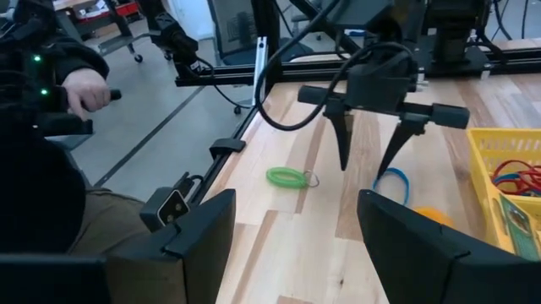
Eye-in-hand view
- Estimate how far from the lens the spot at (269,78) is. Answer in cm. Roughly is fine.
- 64 centimeters
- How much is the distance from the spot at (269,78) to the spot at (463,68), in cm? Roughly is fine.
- 39 centimeters
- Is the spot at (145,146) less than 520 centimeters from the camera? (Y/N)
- Y
